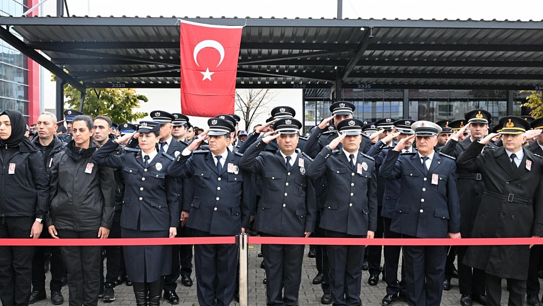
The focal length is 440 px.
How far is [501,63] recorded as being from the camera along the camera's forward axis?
11422 mm

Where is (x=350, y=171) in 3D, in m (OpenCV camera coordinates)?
(0.90, 0.21, 5.04)

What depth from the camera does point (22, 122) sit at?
495cm

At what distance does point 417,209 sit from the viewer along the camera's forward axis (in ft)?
16.7

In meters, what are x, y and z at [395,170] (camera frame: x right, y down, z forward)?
(1.50, 0.21, 5.29)

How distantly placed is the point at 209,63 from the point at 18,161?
3.43 metres

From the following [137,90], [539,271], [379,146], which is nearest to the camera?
[379,146]

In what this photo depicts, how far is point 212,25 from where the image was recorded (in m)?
7.64

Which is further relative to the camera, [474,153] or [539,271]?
[539,271]

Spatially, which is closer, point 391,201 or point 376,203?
point 376,203

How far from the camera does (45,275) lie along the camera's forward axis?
635cm

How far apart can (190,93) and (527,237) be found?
5.19 metres

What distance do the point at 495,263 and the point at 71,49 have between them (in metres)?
9.30

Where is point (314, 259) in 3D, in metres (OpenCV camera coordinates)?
(0.76, 1.87, 7.68)

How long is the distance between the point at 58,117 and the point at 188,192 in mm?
8054

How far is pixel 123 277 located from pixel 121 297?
68 cm

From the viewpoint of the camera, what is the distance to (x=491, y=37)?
9664 millimetres

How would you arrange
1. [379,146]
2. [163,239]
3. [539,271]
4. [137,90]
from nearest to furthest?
1. [163,239]
2. [379,146]
3. [539,271]
4. [137,90]

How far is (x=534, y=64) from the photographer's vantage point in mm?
11320

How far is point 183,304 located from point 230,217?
1391 millimetres

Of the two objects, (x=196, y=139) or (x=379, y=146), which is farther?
(x=379, y=146)

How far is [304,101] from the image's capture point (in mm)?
24406

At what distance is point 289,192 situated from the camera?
495cm
